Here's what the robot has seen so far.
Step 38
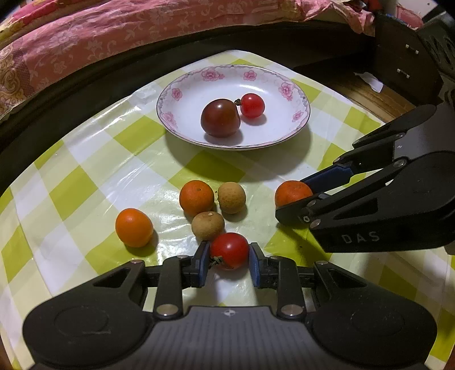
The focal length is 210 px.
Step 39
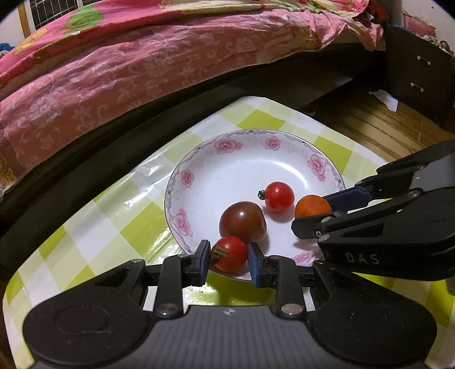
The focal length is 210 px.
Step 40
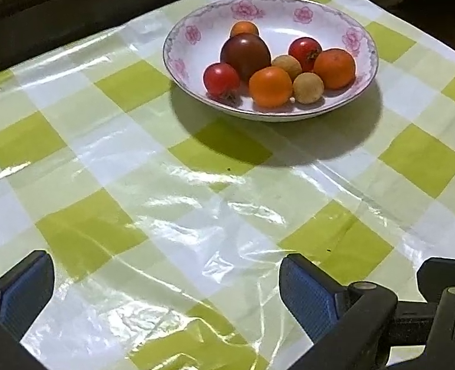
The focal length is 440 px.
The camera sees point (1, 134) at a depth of 32.5 centimetres.
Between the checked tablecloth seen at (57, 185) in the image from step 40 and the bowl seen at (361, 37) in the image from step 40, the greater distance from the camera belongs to the bowl.
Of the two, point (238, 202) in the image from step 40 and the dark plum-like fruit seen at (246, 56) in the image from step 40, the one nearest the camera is point (238, 202) in the image from step 40.
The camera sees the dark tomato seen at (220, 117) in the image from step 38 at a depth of 19.8 centimetres.
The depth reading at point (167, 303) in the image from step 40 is 23.8 centimetres.
